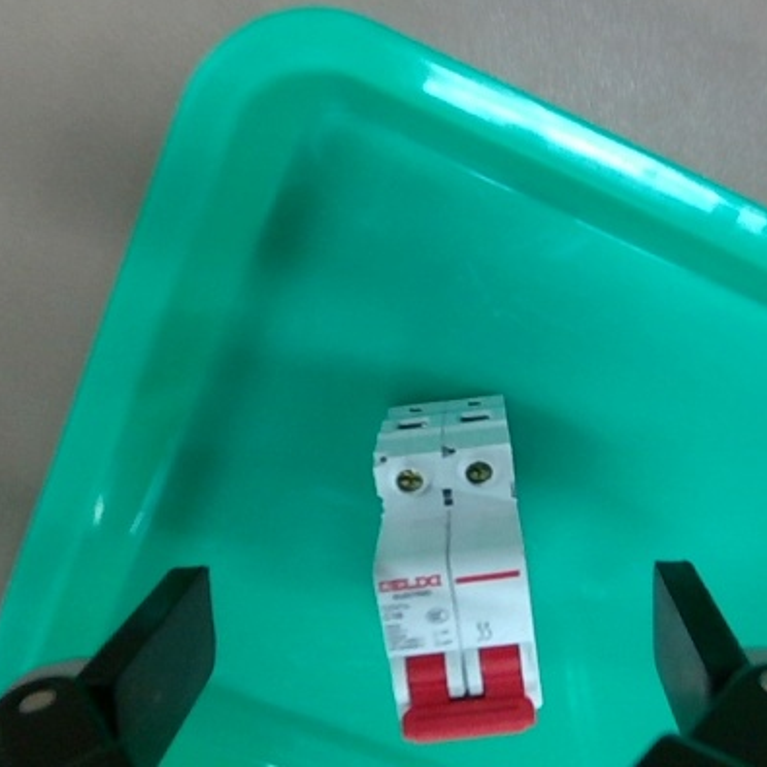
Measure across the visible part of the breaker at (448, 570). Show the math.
Real span ≈ 3.4 cm
Edge pixels: (376, 580), (524, 561)
Span in pixels = √((524 − 376)² + (580 − 561)²) = 149 px
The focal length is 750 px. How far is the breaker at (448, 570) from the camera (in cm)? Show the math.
Depth = focal length × real span / span in pixels = 750 × 3.4 / 149 = 17.1 cm
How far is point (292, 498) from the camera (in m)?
0.237
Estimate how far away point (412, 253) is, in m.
0.220
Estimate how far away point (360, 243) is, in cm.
21.9
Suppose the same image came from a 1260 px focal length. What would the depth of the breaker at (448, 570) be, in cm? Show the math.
Depth = focal length × real span / span in pixels = 1260 × 3.4 / 149 = 28.8 cm
